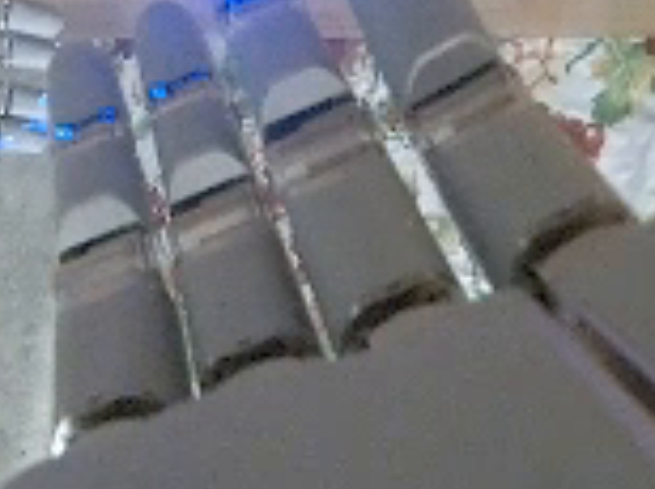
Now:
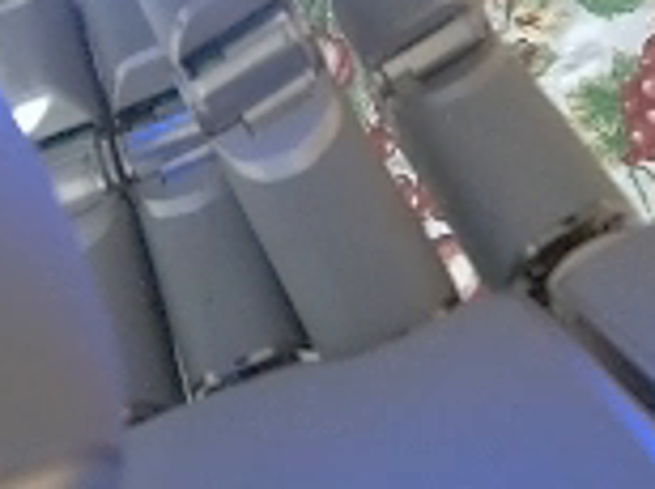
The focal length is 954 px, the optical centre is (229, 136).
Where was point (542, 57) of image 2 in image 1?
hidden
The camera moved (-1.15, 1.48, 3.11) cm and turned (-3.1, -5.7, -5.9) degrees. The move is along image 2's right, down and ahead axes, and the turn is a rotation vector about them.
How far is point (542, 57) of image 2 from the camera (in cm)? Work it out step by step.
Same point in image 1: hidden, so can't triangulate
Depth ~ 73.5 cm
